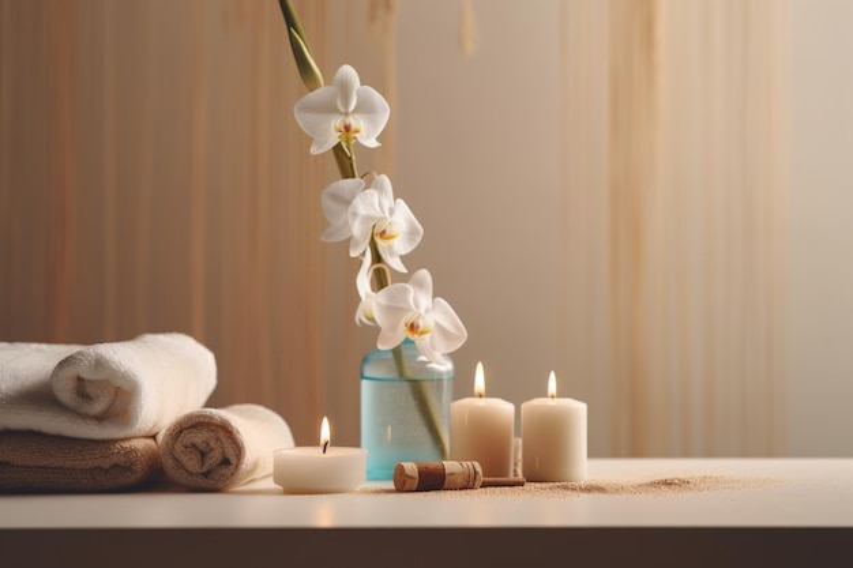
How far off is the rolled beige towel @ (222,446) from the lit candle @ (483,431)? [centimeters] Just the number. 24
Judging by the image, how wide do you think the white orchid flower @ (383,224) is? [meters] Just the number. 0.08
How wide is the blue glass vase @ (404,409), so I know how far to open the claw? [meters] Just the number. 0.08
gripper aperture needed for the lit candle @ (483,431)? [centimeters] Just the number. 6
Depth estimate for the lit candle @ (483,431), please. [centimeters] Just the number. 138
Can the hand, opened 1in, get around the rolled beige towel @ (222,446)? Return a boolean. false
